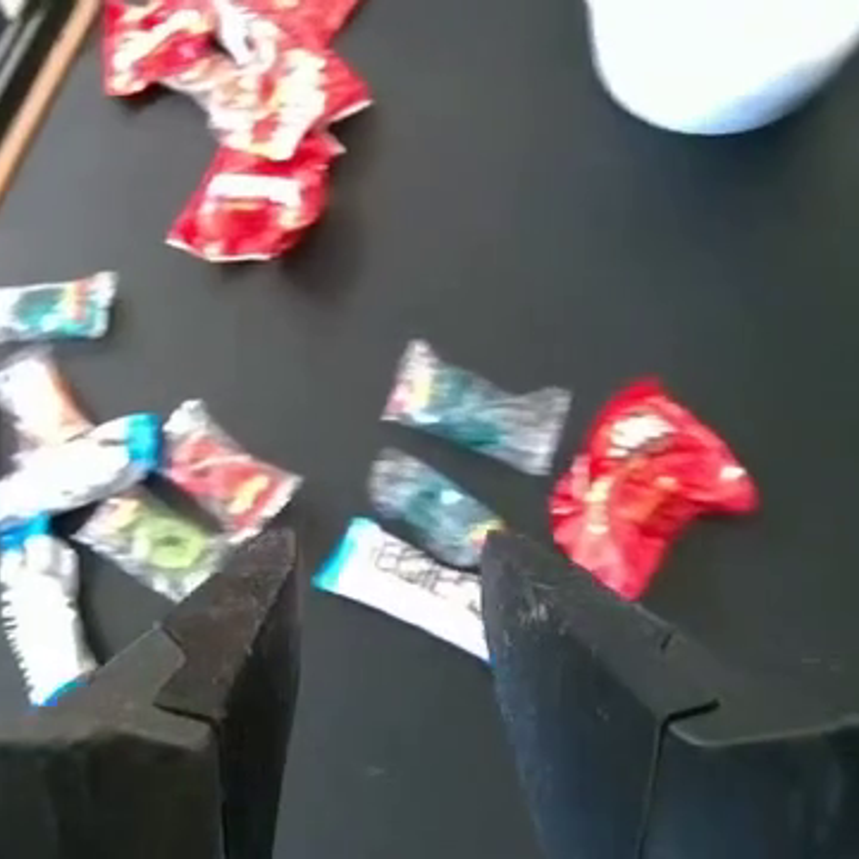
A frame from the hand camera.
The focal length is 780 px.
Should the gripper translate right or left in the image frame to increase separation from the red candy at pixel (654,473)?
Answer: Left.
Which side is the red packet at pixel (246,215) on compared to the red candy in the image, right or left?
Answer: Left.
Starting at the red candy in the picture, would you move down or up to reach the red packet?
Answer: Up.
